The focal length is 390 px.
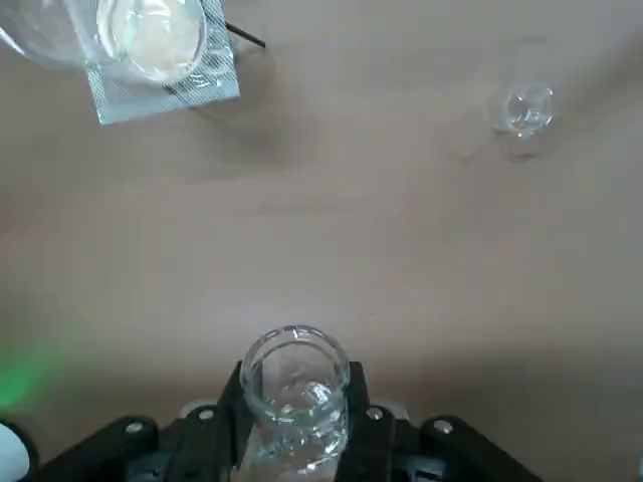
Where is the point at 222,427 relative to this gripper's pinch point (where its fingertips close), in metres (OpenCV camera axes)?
(-0.018, -0.005, -0.052)

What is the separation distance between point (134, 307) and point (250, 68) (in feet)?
1.15

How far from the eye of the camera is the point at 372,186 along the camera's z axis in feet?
1.54

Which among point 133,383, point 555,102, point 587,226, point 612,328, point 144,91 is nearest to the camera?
point 144,91

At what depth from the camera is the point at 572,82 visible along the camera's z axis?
424mm

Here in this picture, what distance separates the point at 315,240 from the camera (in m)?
0.49

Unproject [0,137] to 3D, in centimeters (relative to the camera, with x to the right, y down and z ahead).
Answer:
(-39.6, -13.0, 47.4)

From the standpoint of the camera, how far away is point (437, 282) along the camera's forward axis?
49.9 centimetres

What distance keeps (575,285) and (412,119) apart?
0.30 m

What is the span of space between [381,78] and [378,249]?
20.0cm

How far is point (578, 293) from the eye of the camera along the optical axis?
1.616ft

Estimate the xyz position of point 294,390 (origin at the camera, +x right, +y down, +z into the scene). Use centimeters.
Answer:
(-1.0, 5.1, 13.4)

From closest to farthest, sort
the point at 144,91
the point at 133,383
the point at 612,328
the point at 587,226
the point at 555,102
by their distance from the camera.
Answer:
the point at 144,91 < the point at 555,102 < the point at 587,226 < the point at 612,328 < the point at 133,383

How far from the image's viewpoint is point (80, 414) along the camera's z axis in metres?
0.59

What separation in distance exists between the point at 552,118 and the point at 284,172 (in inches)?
12.25

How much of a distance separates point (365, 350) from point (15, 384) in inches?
20.60

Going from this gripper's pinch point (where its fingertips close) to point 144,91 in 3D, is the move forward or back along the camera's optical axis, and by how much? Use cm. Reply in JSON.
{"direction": "forward", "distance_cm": 17.0}

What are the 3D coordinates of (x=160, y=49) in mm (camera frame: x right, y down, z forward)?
(-131, -156, 312)

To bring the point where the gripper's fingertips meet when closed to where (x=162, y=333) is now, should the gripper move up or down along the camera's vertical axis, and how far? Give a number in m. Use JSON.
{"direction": "down", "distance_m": 0.073}

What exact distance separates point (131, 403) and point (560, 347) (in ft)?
2.02

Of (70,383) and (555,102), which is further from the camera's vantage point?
(70,383)

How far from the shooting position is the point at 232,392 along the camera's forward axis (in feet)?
0.40

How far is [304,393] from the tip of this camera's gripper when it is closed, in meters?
0.02

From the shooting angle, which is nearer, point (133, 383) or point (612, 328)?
point (612, 328)

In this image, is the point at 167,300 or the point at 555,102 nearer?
the point at 555,102

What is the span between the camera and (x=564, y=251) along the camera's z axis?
47.8cm

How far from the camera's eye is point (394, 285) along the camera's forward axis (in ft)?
1.65
